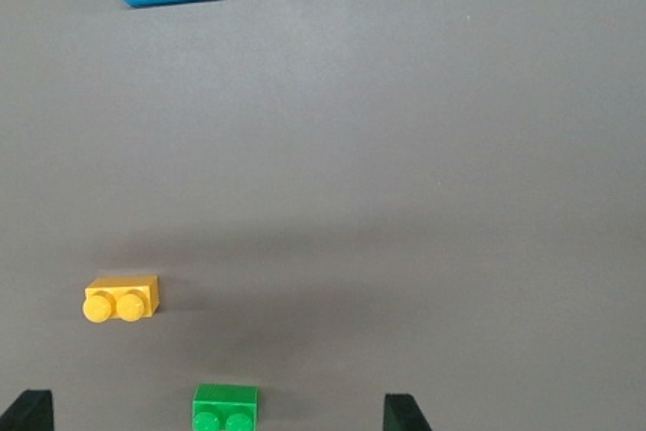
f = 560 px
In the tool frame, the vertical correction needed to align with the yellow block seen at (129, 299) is 7 centimetres down.
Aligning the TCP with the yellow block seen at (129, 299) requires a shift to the left.
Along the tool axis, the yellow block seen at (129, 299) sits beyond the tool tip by 35 centimetres.
